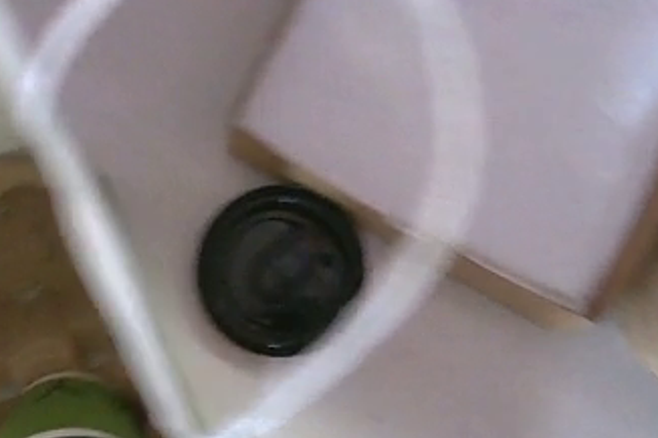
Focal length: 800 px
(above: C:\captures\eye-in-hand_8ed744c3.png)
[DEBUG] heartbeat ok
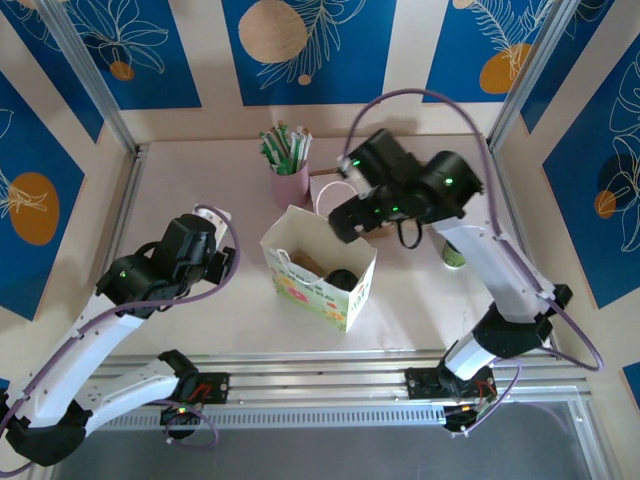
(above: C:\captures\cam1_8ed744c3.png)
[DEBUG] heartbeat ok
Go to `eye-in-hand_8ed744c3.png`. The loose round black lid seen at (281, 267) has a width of 84 millimeters.
